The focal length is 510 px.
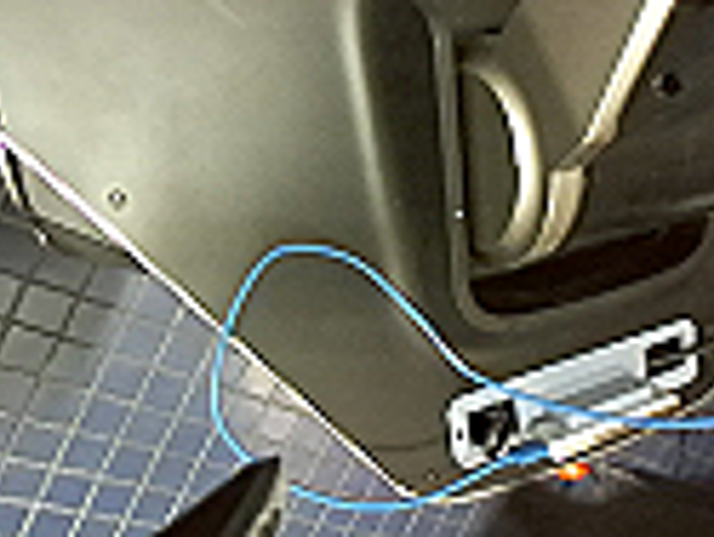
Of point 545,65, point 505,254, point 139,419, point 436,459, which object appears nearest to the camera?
point 545,65

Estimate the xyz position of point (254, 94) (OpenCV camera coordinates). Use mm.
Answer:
(-56, -95, 282)

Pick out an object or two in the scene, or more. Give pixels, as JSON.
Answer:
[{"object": "blue cable", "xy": [305, 248]}]

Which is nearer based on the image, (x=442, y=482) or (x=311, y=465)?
(x=442, y=482)

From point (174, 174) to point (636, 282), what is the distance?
0.30 m

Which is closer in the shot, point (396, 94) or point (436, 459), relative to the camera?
point (396, 94)

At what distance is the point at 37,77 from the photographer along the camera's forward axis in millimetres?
252

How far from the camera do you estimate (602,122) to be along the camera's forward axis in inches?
8.60

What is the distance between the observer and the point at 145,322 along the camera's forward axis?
0.59m

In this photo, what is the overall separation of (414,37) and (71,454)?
60.0cm

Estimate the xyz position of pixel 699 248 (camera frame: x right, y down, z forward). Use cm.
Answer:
(24.1, -1.4, 36.1)

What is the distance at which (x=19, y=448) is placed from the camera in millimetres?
576

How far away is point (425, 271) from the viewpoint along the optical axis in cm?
31.5

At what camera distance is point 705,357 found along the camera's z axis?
1.344 ft

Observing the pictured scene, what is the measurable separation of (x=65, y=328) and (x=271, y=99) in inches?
16.62

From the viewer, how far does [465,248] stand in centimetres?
29.8

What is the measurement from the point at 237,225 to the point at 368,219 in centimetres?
7.7

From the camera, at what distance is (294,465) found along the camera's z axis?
27.22 inches
